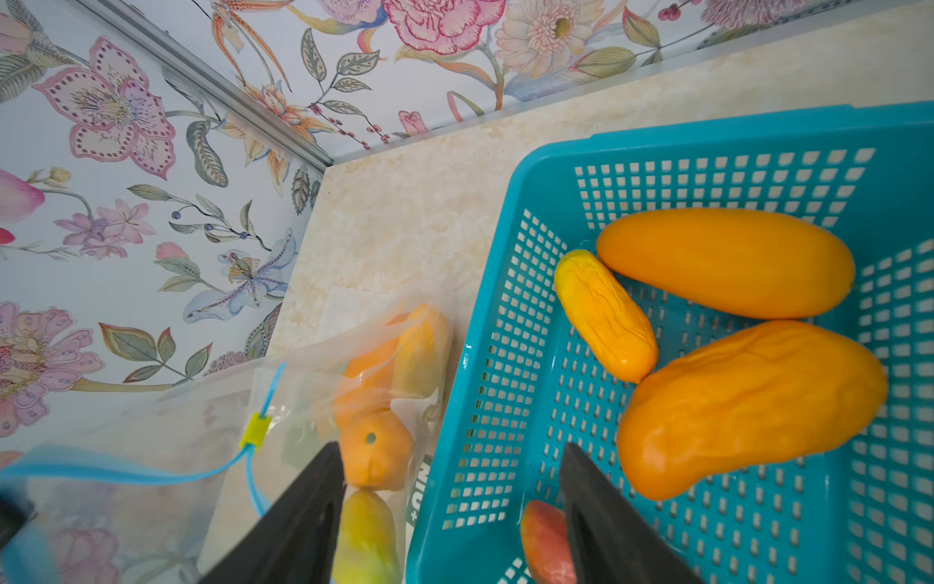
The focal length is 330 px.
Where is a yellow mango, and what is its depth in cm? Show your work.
Pixel: (608, 319)
Edges: (580, 334), (630, 297)
Apparent size = √((630 - 580)² + (334 - 297)²) = 62 px
Physical size ≈ 4.8 cm
Depth = focal length · physical size / apparent size = 330 · 4.8 / 62 = 25.5 cm
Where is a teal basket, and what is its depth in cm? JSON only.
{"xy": [825, 518], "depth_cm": 20.1}
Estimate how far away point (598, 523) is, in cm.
7.4
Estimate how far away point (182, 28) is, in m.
0.48
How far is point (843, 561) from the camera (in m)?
0.19
